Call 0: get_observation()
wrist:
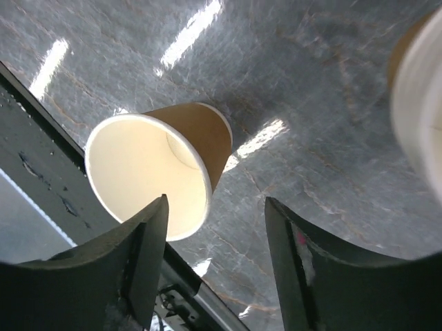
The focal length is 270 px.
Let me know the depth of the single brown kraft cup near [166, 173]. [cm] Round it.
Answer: About 24 cm.
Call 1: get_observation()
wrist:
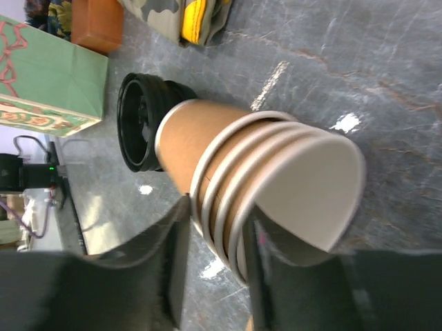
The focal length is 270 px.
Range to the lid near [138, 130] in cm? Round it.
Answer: About 27 cm.
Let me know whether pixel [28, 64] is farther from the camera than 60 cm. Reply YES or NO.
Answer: NO.
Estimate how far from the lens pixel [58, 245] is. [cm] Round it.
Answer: About 68 cm.
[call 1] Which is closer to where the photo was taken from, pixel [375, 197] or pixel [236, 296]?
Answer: Pixel [375, 197].
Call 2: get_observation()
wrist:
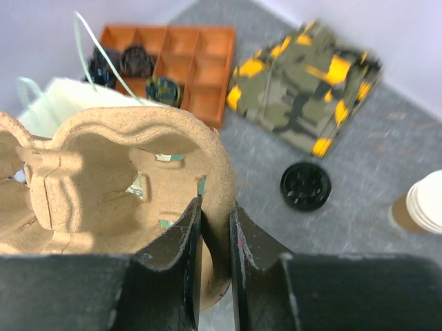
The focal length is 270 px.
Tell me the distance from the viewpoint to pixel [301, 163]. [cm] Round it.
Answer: About 51 cm.
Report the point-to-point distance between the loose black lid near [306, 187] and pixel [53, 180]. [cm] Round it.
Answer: About 45 cm.
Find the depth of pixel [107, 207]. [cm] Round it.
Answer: About 16 cm.
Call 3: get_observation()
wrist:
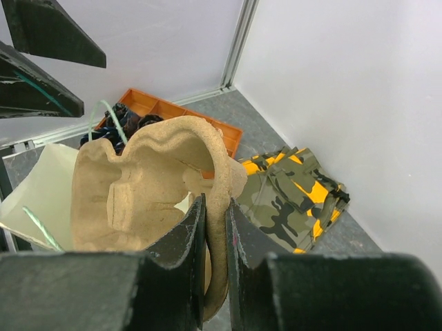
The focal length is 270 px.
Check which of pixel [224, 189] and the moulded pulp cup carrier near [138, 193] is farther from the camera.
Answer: The moulded pulp cup carrier near [138, 193].
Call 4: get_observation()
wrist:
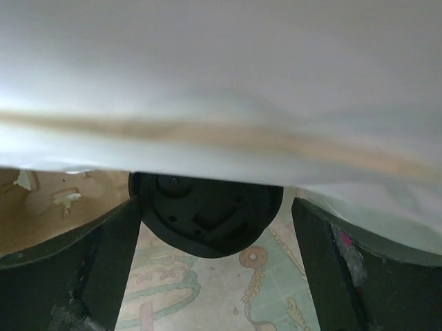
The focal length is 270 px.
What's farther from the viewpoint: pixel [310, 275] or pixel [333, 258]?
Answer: Pixel [310, 275].
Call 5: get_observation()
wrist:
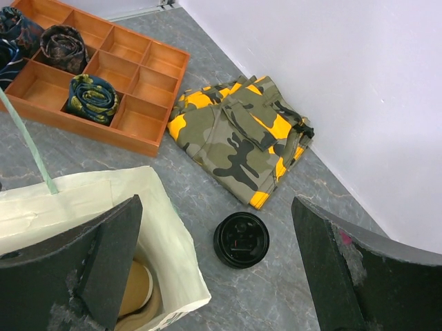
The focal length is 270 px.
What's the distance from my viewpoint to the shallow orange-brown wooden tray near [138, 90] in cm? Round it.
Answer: About 57 cm.
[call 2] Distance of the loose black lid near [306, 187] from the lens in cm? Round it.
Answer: About 51 cm.
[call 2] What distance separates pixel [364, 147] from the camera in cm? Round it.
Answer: About 57 cm.
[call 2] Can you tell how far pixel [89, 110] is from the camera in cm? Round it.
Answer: About 13 cm.
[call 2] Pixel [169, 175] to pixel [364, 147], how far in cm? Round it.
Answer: About 52 cm.
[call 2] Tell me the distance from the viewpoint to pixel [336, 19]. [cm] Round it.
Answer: About 62 cm.
